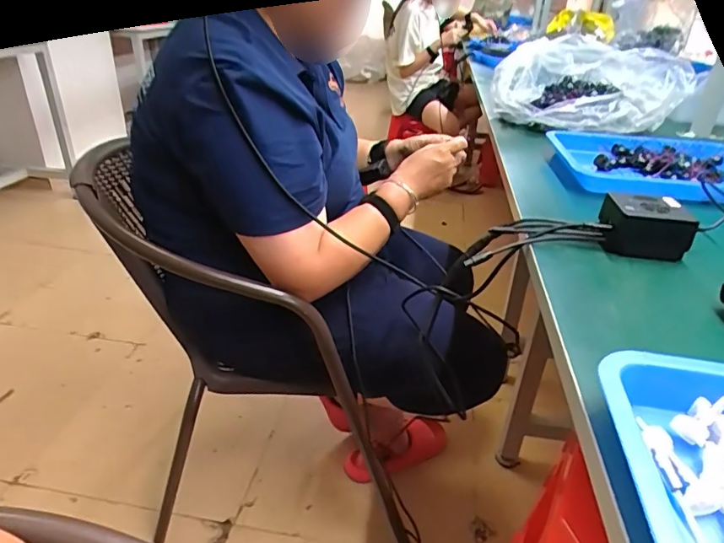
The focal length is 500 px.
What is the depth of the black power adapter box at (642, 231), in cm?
55.9
